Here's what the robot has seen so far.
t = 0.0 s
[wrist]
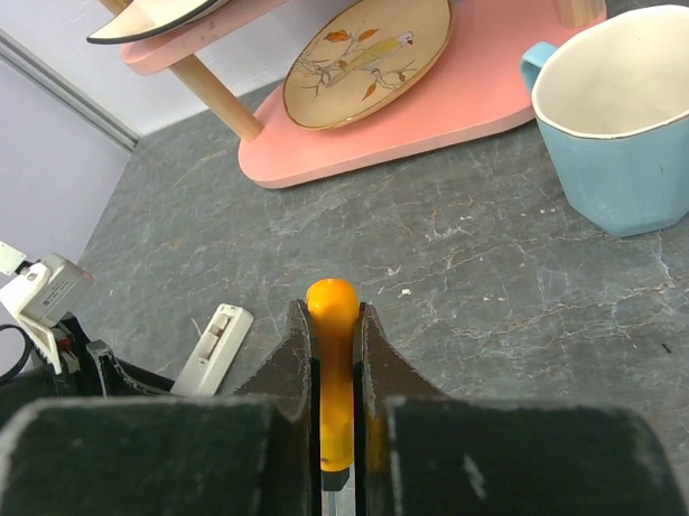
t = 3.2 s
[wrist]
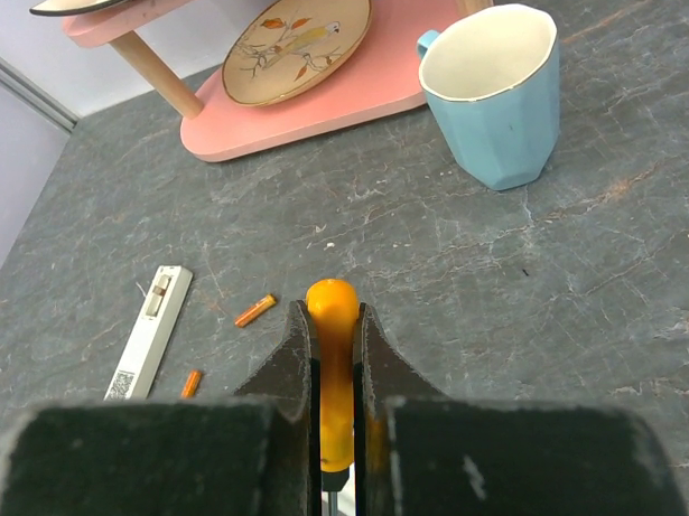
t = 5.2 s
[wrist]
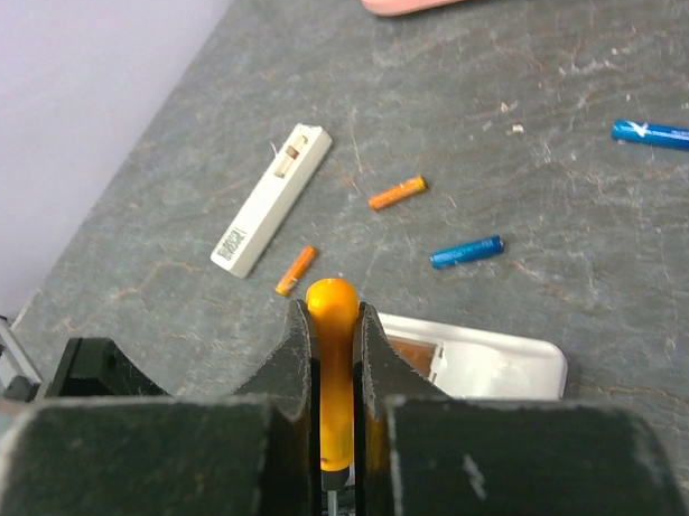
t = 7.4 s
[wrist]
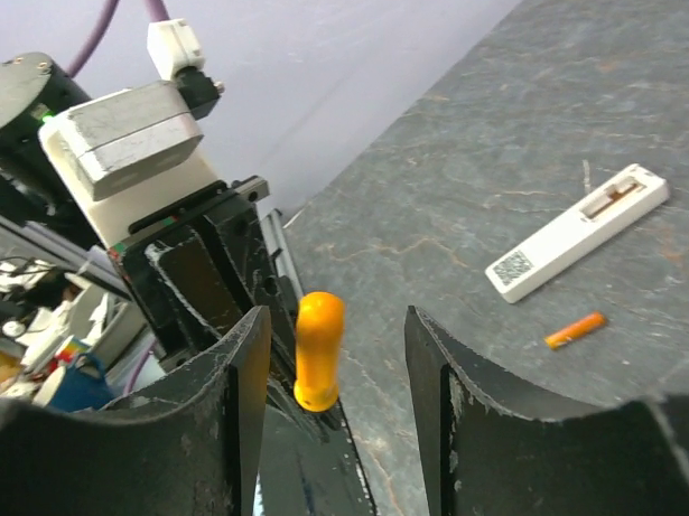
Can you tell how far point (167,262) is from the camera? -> Estimated at 17.8cm.
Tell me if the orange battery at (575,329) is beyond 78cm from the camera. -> No
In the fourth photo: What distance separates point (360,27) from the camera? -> It's about 68.6cm away.
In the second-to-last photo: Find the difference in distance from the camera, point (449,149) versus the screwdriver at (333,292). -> Around 18.6cm, I think.
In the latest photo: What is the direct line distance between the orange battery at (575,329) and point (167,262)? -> It's about 28.5cm.
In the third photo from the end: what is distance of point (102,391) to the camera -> About 44.8cm.
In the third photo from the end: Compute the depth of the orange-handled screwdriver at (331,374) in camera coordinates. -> 13.5cm from the camera.
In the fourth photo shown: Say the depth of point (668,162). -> Its depth is about 35.5cm.
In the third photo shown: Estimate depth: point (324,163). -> About 38.9cm from the camera.
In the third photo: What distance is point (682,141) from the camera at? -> Roughly 22.4cm from the viewpoint.
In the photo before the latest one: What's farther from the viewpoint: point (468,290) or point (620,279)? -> Point (468,290), by depth.
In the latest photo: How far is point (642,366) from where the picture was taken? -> The camera is 28.5cm from point (642,366).
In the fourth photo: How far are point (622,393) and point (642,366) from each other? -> ~2.2cm
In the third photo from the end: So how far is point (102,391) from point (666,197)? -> Roughly 52.2cm in a straight line.
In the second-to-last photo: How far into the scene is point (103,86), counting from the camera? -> It's roughly 69.8cm from the lens.
